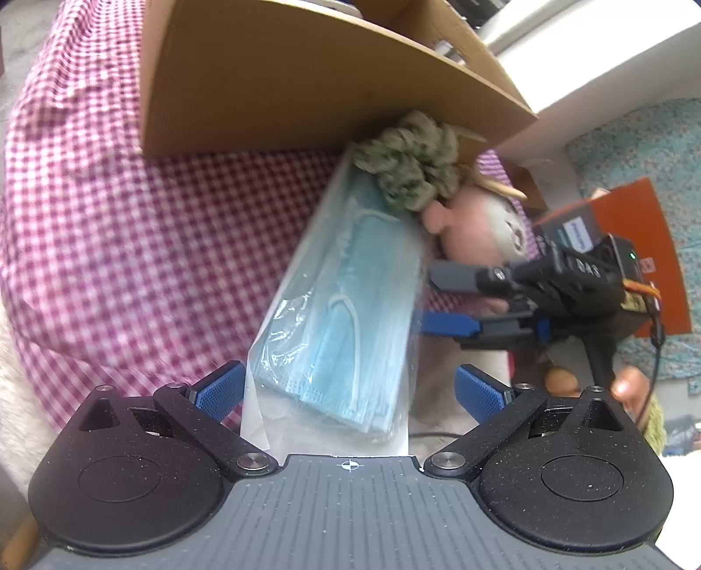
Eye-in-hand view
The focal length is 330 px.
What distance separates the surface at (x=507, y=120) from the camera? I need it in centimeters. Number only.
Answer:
27.2
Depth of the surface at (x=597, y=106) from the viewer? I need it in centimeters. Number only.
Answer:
80.4
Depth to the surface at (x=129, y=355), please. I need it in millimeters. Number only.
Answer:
128
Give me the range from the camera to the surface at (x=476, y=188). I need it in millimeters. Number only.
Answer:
251
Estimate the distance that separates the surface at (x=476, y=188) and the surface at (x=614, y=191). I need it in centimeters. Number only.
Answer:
68.2
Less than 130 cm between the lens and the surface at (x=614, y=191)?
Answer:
Yes
